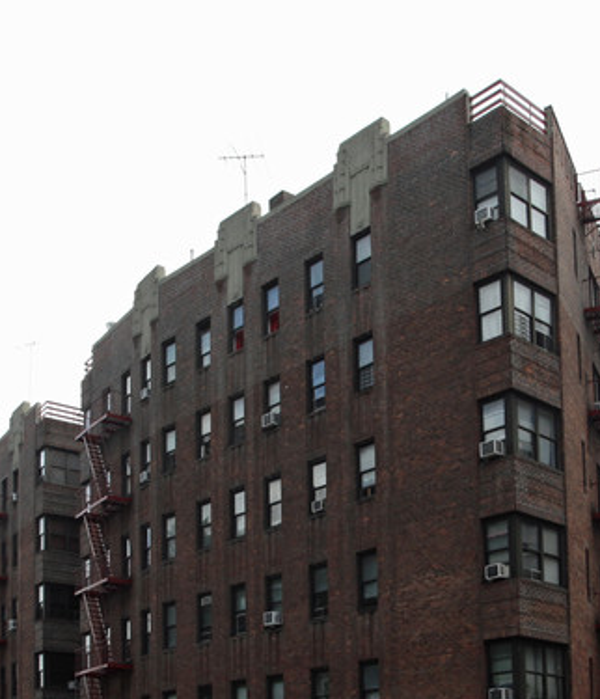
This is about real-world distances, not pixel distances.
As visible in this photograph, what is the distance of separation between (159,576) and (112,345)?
10663 mm

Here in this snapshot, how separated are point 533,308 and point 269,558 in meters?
12.0

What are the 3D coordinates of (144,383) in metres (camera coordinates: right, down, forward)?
(-5.85, 1.27, 51.81)

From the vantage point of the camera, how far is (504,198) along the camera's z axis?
3589 cm

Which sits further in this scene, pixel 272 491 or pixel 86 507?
pixel 86 507

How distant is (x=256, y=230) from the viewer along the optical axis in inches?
1788

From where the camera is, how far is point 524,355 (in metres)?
35.1

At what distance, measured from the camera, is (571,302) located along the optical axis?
127 feet

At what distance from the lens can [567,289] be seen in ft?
126

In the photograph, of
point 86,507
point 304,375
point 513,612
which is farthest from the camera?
point 86,507

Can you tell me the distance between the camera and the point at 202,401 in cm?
4723

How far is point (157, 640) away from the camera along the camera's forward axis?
4816cm

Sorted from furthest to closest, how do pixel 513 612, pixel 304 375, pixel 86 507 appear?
1. pixel 86 507
2. pixel 304 375
3. pixel 513 612

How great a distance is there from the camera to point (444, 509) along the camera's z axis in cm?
3570

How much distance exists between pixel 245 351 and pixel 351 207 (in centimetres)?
676

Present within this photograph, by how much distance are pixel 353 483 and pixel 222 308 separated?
10.2 metres

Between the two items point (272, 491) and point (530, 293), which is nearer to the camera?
point (530, 293)

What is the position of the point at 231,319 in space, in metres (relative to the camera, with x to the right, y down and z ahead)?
(-2.29, -1.00, 46.50)

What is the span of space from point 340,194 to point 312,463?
8.06 metres

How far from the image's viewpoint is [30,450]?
64.0 meters

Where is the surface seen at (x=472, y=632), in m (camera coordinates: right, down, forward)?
(4.35, 7.14, 34.19)

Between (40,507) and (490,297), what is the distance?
1263 inches

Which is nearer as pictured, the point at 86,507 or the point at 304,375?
the point at 304,375
